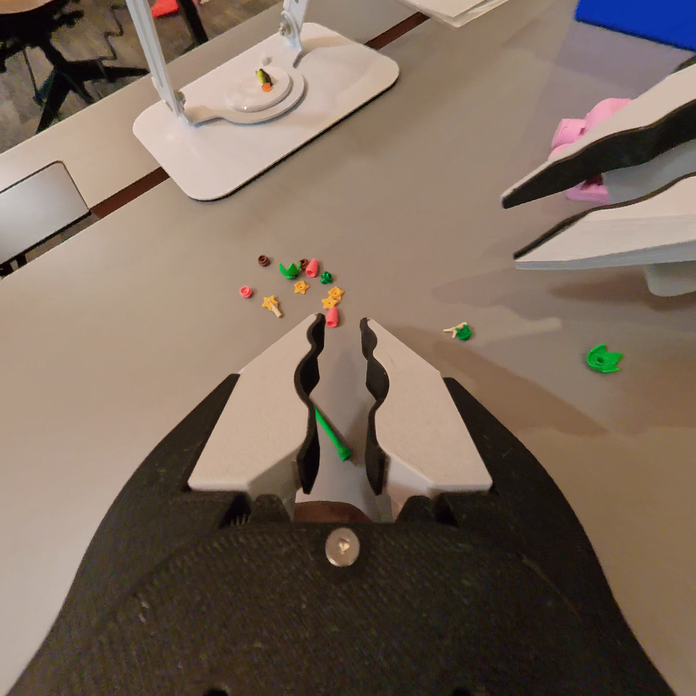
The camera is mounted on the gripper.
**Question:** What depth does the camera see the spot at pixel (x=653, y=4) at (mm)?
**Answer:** 226 mm

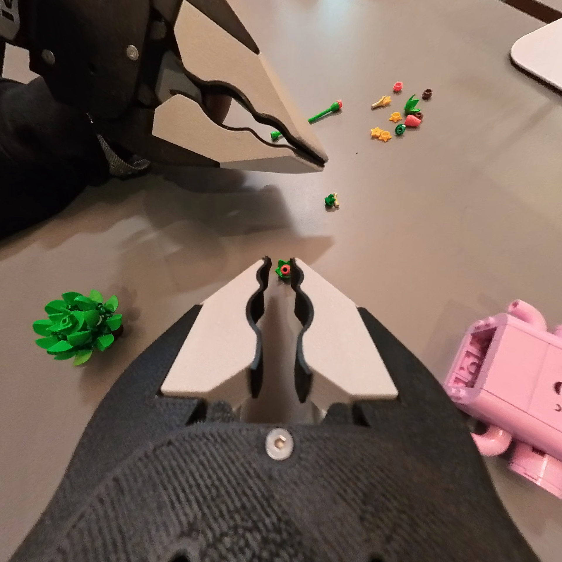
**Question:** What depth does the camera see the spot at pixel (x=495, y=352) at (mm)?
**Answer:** 104 mm

